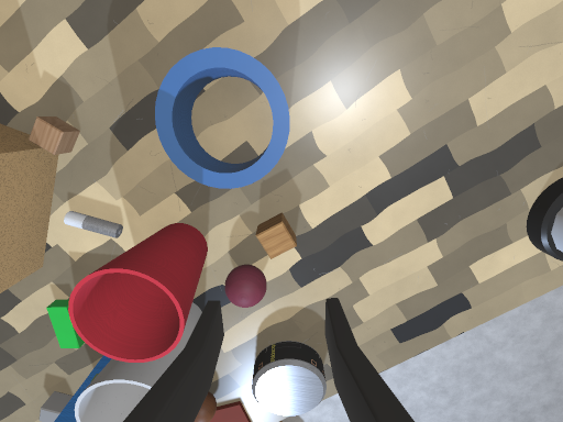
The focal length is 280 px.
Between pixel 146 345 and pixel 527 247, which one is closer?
pixel 146 345

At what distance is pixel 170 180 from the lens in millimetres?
275

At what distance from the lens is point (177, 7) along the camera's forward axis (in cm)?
22.8

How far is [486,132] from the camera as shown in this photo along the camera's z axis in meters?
0.26

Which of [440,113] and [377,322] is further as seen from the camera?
[377,322]

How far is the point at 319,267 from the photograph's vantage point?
30.5 cm

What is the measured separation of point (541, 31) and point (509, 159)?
0.11m

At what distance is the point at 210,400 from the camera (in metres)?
0.34

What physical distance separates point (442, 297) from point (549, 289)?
11.8cm

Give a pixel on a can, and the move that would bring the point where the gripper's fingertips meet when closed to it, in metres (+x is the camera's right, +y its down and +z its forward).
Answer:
(288, 378), offset (0.012, 0.133, 0.174)

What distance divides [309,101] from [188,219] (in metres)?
0.16

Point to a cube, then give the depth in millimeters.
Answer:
(276, 235), 262 millimeters

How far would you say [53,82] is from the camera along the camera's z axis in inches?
9.71

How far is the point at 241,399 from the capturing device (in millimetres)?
368

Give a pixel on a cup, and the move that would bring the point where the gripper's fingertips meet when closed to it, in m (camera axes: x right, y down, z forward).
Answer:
(136, 303), offset (-0.122, 0.029, 0.108)

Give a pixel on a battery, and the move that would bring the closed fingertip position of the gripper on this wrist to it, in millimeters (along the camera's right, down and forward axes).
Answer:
[92, 224], offset (-181, -38, 139)

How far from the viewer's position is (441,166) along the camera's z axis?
27.0cm

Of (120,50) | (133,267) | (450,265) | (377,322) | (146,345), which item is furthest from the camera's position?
(377,322)

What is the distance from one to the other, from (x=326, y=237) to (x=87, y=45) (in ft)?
0.90

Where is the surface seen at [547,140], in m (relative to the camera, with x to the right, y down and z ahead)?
(0.247, -0.066, 0.262)

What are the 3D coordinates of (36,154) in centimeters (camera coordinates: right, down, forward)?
(-20.9, -4.8, 24.0)

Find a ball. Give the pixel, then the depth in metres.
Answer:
[245, 286], 0.267 metres
